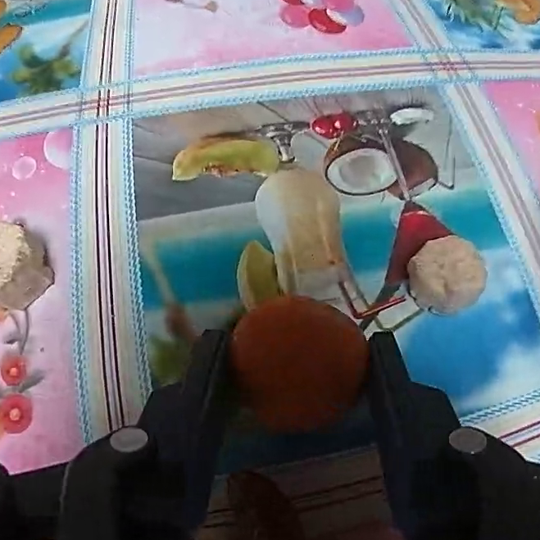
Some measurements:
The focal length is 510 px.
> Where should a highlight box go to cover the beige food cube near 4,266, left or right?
Left.
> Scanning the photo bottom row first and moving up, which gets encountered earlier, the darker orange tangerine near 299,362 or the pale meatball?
The darker orange tangerine.
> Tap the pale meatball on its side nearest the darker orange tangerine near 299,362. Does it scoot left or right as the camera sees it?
Right.
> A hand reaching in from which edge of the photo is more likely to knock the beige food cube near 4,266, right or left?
Left.
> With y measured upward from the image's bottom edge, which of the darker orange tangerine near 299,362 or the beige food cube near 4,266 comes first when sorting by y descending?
The beige food cube.
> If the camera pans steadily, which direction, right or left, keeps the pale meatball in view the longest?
Right.
